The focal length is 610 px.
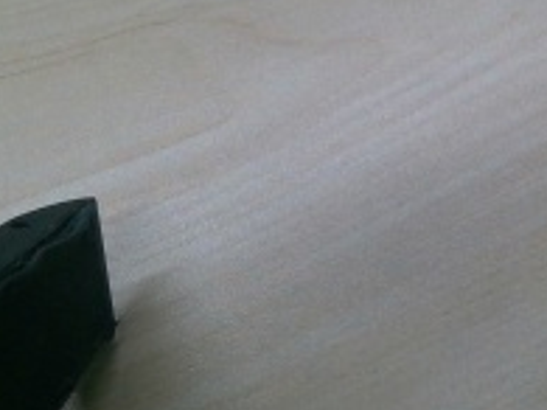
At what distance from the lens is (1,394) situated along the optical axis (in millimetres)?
69

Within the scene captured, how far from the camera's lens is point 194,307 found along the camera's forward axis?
10.1 cm

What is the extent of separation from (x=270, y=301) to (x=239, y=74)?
1.81 inches

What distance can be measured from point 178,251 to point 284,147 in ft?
0.086

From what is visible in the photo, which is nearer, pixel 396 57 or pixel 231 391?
pixel 231 391

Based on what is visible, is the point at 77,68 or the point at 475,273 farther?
the point at 77,68

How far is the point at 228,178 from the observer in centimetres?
11.0

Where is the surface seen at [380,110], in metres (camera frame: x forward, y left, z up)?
(0.113, -0.020, 0.018)

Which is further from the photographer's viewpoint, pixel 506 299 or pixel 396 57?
pixel 396 57

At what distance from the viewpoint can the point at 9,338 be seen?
0.070m

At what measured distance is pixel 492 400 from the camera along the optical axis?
8.9 cm

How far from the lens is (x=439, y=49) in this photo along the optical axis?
0.384ft

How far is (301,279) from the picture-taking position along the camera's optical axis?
10.1cm

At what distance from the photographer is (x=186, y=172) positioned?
11.2cm

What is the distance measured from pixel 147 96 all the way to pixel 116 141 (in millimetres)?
11

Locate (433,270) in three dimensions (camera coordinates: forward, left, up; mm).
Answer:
(99, -27, -11)

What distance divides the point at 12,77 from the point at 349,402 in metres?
0.089

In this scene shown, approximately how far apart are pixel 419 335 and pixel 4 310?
0.191 feet

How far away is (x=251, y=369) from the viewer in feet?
0.315

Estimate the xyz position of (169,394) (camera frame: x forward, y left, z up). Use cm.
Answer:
(9.6, 1.5, -2.9)
